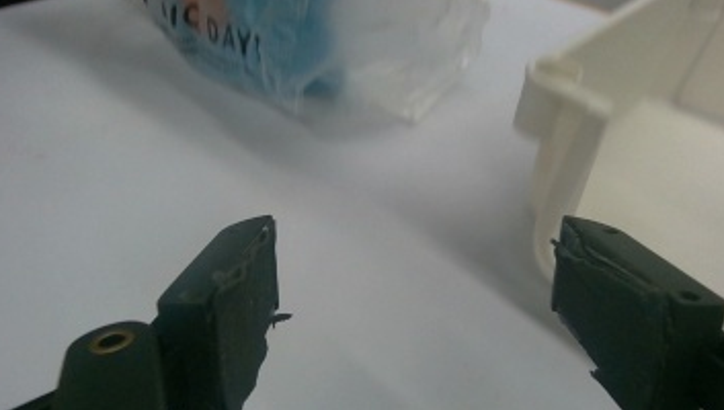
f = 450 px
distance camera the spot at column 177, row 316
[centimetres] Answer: 6.6 cm
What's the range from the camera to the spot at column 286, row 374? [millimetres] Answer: 164 mm
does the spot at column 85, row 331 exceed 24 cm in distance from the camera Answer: Nope
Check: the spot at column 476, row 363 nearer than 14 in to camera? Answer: Yep
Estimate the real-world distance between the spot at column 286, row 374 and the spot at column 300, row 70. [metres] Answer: 0.157 m
